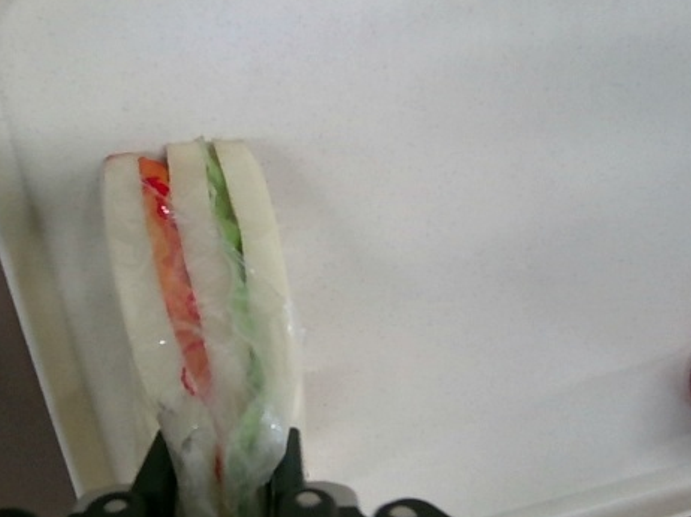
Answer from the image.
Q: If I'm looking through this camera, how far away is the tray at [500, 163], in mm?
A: Its depth is about 222 mm.
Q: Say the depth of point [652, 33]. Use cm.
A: It's about 22.4 cm away.
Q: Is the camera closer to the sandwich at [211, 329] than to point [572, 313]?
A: Yes
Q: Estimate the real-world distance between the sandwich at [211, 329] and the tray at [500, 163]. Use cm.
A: That's roughly 13.2 cm.
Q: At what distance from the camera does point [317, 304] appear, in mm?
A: The depth is 219 mm.
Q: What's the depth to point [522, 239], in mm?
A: Around 233 mm.
